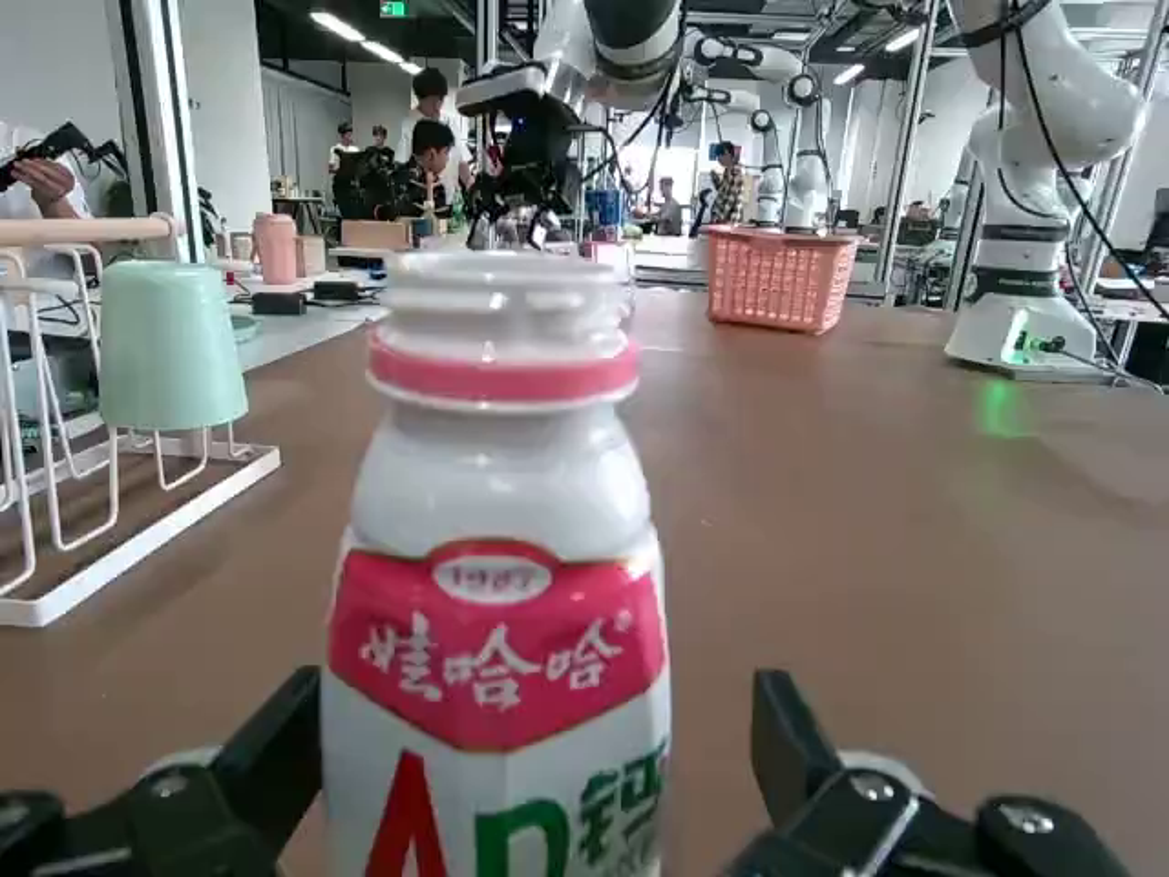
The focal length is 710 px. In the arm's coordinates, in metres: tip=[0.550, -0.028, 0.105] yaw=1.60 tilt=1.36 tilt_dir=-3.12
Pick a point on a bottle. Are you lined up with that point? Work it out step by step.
Bottle: pixel (497, 680)
Spot straight below the gripper: below the image
Offset right in the image ≈ -0.004 m
Offset up in the image ≈ -0.053 m (as if seen from straight overhead; perspective puts the point's pixel above the landing spot)
Image right, in the arm's axes = (cos(yaw), sin(yaw)) = (cos(1.60), sin(1.60)) = (-0.029, 1.000)
Image up, in the arm's axes = (-sin(yaw), cos(yaw)) = (-1.000, -0.029)
Move = offset right · image right + offset up · image up = -0.004 · (-0.029, 1.000) + (-0.053) · (-1.000, -0.029) = (0.053, -0.002) m
Goal = tip + move = (0.550, -0.028) + (0.053, -0.002) = (0.603, -0.030) m
Distance to move = √(0.053² + (-0.002)²) = 0.053 m
Lined up (within 0.02 m)? 0.053 ≥ 0.02, so no
